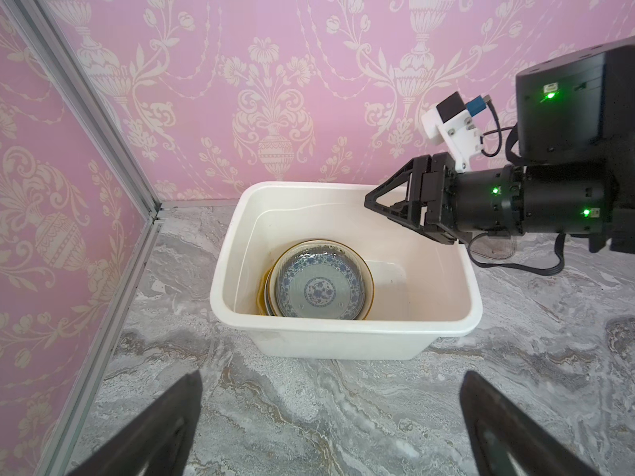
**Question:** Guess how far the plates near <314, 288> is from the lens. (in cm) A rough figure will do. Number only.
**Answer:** 47

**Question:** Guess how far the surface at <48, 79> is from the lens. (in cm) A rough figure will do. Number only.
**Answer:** 45

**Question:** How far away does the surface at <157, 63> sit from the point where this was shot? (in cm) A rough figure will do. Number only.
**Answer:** 48

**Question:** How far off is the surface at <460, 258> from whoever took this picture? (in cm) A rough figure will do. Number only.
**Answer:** 36

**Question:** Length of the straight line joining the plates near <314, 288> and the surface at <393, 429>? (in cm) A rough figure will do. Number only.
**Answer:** 23

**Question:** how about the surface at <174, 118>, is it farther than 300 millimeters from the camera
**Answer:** yes

